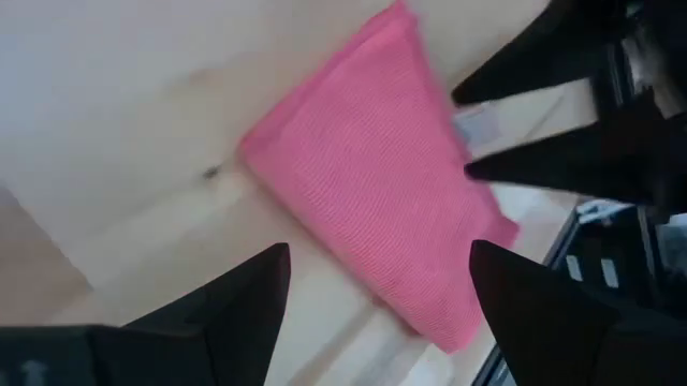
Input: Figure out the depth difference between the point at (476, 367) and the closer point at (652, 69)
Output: 8.8 centimeters.
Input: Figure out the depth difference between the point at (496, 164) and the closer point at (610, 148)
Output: 3.2 centimeters.
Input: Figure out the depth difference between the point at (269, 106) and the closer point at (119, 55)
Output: 3.1 centimeters.
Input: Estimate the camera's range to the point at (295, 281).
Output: 14.5 centimeters.
